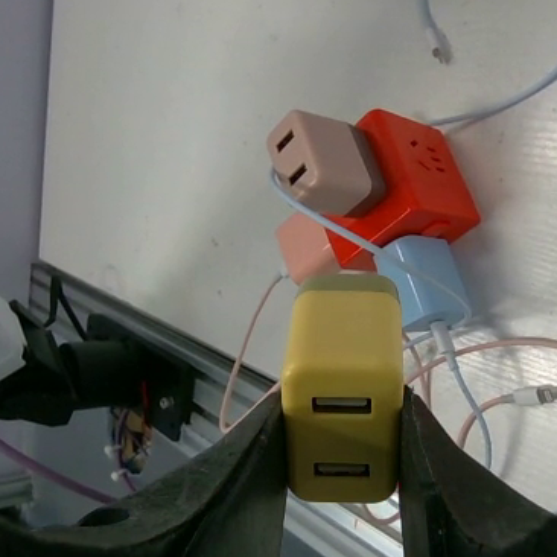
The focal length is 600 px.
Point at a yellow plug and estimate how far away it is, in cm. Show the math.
Position in the image: (344, 362)
Opposite edges: (282, 388), (402, 388)
Apparent size = 402 − 282 = 120 px
Real size ≈ 2.5 cm
Depth = focal length × real size / apparent size = 600 × 2.5 / 120 = 12.5 cm
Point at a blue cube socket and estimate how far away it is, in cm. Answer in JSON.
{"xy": [425, 305], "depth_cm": 28.5}
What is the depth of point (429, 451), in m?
0.102
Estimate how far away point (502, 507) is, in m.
0.076
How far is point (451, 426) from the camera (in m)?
0.337
